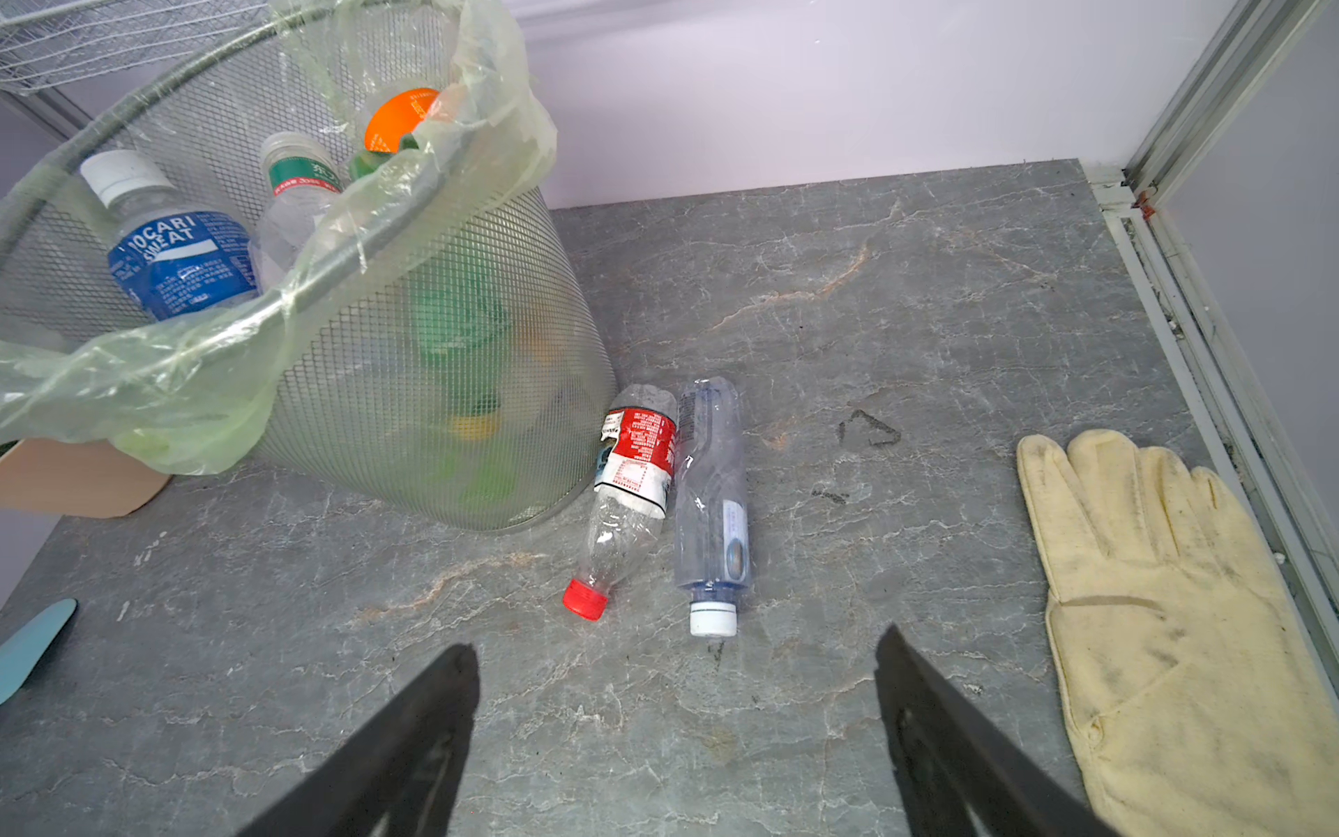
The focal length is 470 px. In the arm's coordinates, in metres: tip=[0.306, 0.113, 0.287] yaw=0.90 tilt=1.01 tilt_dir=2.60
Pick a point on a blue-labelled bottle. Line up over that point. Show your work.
Blue-labelled bottle: at (713, 573)
Where the gripper would land: (751, 690)
Offset right in the image ≈ -0.017 m
Offset up in the image ≈ 0.065 m
Image right, in the arm's axes = (cos(yaw), sin(yaw)) = (cos(0.90), sin(0.90)) = (0.622, 0.783)
Image up, in the arm's axes = (-sin(yaw), cos(yaw)) = (-0.783, 0.622)
Move = offset right × image right + offset up × image up = -0.017 × (0.622, 0.783) + 0.065 × (-0.783, 0.622) = (-0.061, 0.027) m
Target = tip + move = (0.306, 0.113) + (-0.061, 0.027) = (0.245, 0.140) m
Length of the move = √((-0.061)² + 0.027²) = 0.067 m
Already lined up (within 0.02 m)? 0.067 ≥ 0.02, so no
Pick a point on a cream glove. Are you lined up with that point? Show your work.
Cream glove: at (1201, 725)
Where the gripper would land: (751, 690)
Offset right in the image ≈ 0.257 m
Offset up in the image ≈ -0.020 m
Image right, in the arm's axes = (cos(yaw), sin(yaw)) = (cos(0.90), sin(0.90)) = (0.622, 0.783)
Image up, in the arm's axes = (-sin(yaw), cos(yaw)) = (-0.783, 0.622)
Move = offset right × image right + offset up × image up = 0.257 × (0.622, 0.783) + (-0.020) × (-0.783, 0.622) = (0.176, 0.189) m
Target = tip + move = (0.306, 0.113) + (0.176, 0.189) = (0.482, 0.302) m
Length of the move = √(0.176² + 0.189²) = 0.258 m
Lined up (within 0.02 m)? 0.258 ≥ 0.02, so no
